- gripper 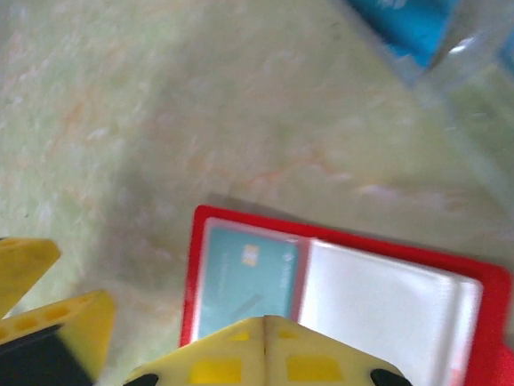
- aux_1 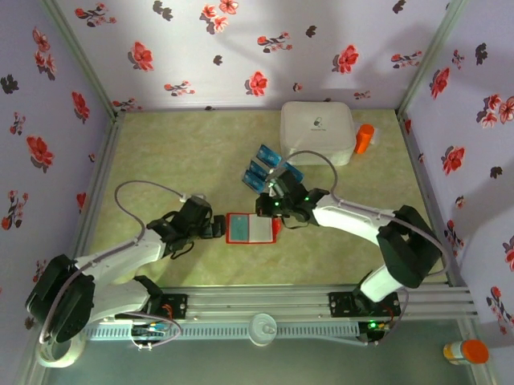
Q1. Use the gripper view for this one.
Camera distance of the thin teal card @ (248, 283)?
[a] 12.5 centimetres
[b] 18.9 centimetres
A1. b

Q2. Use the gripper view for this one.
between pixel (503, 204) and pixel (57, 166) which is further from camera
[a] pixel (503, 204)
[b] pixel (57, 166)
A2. b

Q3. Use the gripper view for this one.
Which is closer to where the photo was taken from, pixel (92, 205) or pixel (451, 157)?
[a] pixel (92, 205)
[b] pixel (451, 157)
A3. b

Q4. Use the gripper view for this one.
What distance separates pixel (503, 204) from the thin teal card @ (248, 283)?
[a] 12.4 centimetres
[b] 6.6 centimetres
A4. a

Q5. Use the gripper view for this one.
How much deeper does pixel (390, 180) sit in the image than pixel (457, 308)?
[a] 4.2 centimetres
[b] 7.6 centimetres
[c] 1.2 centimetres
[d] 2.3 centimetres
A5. d

